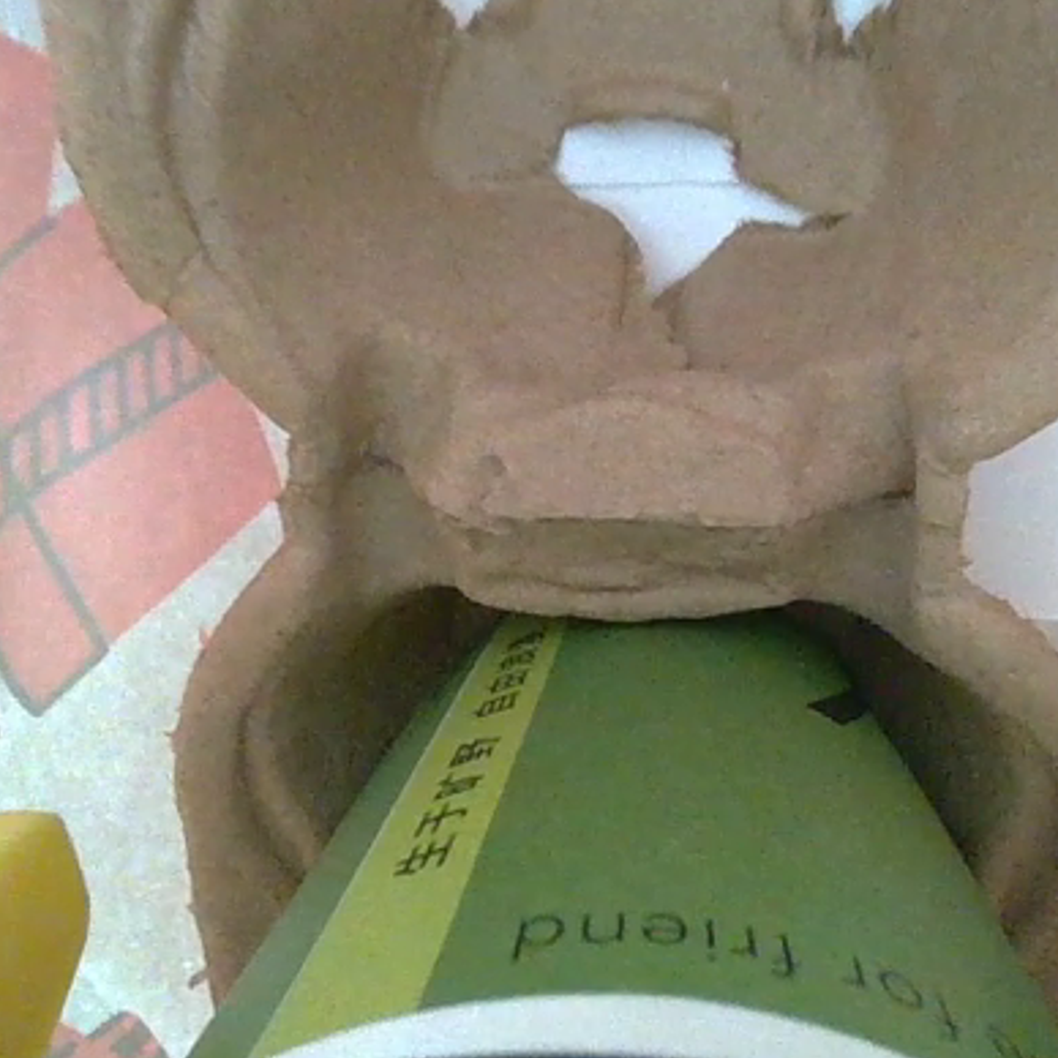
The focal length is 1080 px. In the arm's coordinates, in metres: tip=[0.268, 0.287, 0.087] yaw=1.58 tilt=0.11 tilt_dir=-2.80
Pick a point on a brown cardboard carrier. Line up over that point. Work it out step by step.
Brown cardboard carrier: pixel (663, 154)
Where the gripper would land: (625, 517)
Offset right in the picture ≈ 0.005 m
Offset up in the picture ≈ 0.054 m
Picture right, in the arm's axes = (cos(yaw), sin(yaw)) = (cos(1.58), sin(1.58)) = (-0.009, 1.000)
Picture up, in the arm's axes = (-sin(yaw), cos(yaw)) = (-1.000, -0.009)
Move = offset right × picture right + offset up × picture up = 0.005 × (-0.009, 1.000) + 0.054 × (-1.000, -0.009) = (-0.054, 0.005) m
Goal = tip + move = (0.268, 0.287) + (-0.054, 0.005) = (0.214, 0.292) m
Length of the move = √((-0.054)² + 0.005²) = 0.054 m
Lined up to begin with (within 0.02 m)? 0.054 ≥ 0.02, so no
